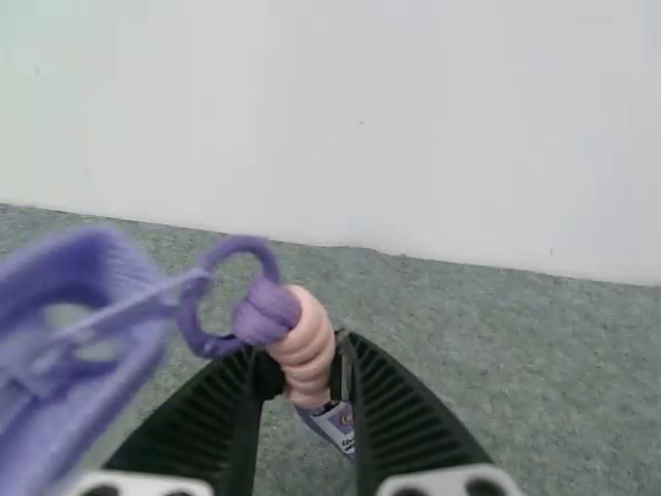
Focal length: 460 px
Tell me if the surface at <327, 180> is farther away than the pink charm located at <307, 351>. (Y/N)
Y
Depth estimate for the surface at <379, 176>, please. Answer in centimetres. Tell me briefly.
The surface at <379, 176> is at a depth of 43.5 centimetres.
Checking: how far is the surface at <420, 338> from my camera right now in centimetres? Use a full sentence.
The distance from the camera to the surface at <420, 338> comes out to 36.5 centimetres.
